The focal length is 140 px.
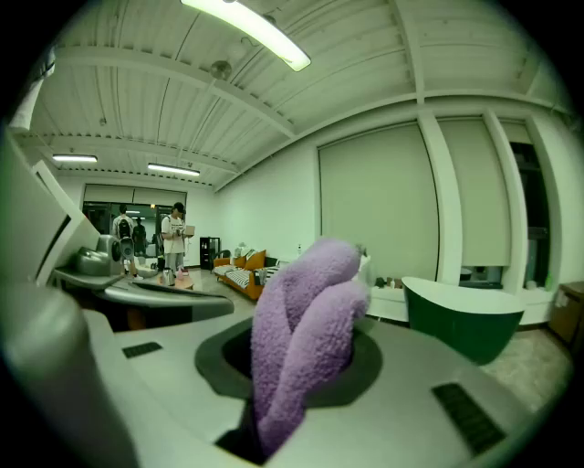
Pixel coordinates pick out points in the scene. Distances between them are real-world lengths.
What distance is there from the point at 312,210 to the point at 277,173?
1.119 m

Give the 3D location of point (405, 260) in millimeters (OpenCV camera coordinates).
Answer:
(1330, 301, 1349)

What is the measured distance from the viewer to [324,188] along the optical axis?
80.85 inches

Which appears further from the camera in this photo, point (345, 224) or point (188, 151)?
point (188, 151)

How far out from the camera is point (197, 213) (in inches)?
157.21

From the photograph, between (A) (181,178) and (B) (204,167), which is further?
(A) (181,178)

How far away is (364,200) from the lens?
167.3cm

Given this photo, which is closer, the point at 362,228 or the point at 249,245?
the point at 362,228

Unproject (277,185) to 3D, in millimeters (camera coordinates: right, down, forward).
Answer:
(-279, -939, 2477)

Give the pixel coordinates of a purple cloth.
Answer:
(306,339)

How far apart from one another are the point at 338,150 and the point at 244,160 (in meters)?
2.226

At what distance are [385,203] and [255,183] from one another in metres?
2.610

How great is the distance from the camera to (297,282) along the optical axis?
8.4 cm

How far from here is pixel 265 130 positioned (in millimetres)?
2040

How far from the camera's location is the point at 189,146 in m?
2.125

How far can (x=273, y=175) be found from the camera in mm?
2575

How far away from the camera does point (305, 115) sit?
172.0cm

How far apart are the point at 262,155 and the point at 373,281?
288.5 cm
